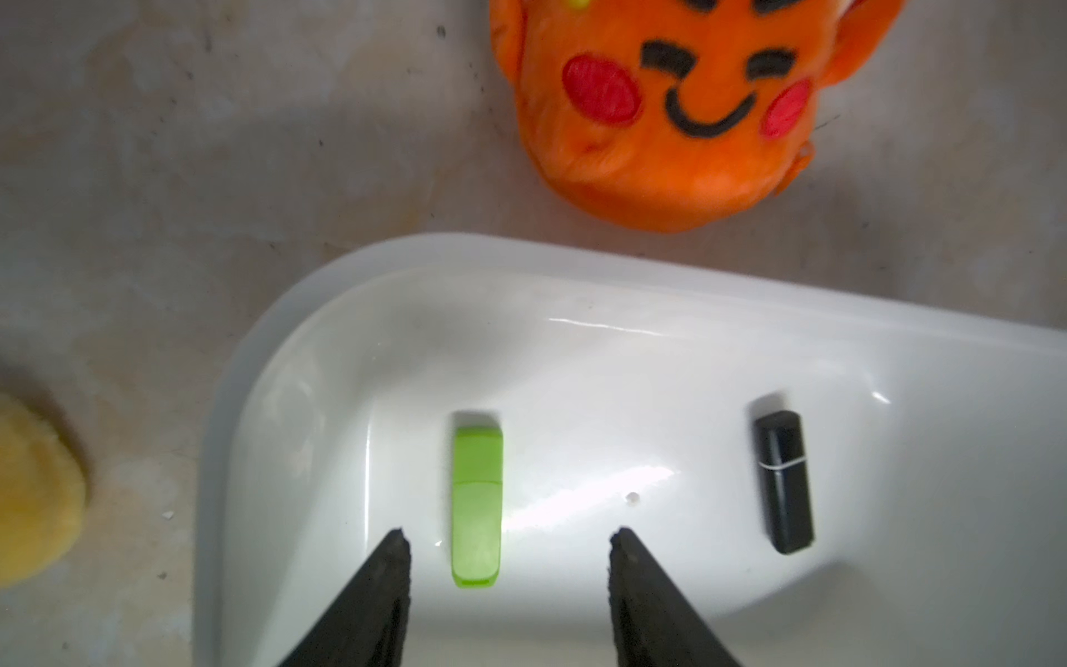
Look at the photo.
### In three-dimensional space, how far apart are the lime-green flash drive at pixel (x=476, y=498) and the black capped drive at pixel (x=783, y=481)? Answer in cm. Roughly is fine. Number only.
12

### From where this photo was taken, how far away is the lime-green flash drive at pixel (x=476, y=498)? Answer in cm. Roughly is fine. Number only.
13

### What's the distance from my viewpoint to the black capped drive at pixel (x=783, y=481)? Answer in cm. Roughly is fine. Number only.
15

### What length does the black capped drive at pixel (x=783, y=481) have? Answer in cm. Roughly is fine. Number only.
6

